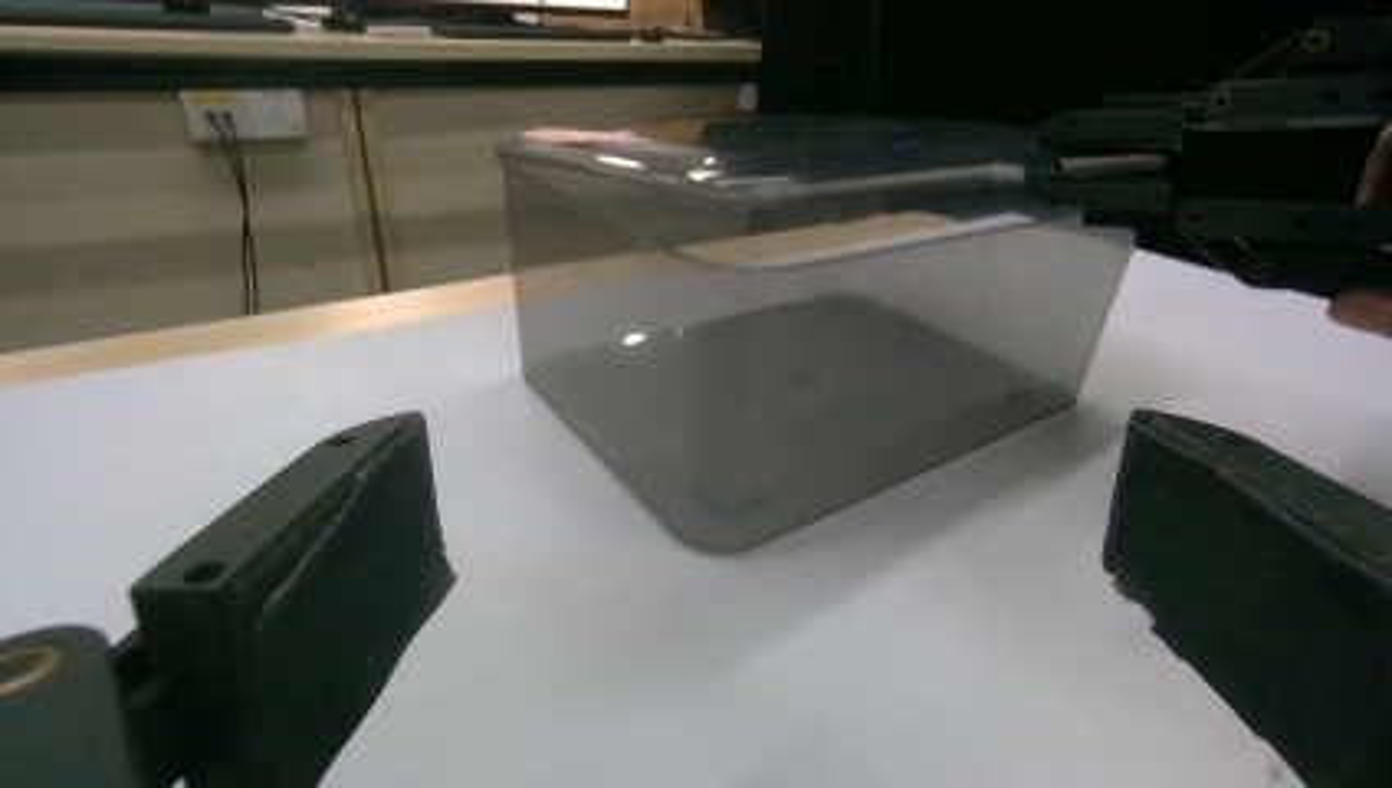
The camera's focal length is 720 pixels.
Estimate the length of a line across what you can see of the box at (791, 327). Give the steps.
True span ≈ 24.9 cm
Opposite edges: (524, 348), (1110, 303)
Apparent span = sqrt((1110 - 524)^2 + (348 - 303)^2) = 588 px
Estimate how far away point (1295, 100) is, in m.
0.195
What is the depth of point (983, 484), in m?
0.278
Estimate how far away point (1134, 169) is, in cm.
21.7
